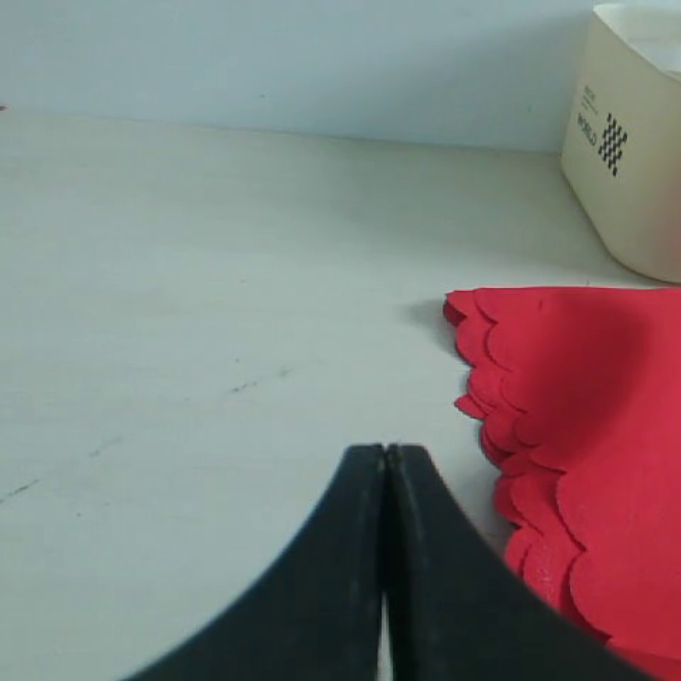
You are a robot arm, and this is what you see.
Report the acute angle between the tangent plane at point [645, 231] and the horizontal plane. 86°
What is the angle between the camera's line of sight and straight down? 51°
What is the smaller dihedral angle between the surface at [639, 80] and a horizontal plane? 87°
